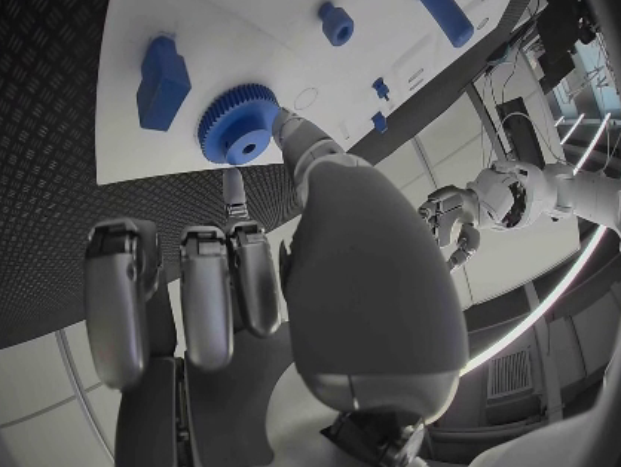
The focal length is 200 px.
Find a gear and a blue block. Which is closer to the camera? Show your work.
Gear: at (241, 125), depth: about 12.0 cm
Blue block: at (162, 84), depth: about 5.6 cm
Comparison: 5.6 < 12.0
Closer: blue block
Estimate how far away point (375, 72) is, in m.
0.17
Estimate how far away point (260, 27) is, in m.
0.08
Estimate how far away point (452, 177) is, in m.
1.12
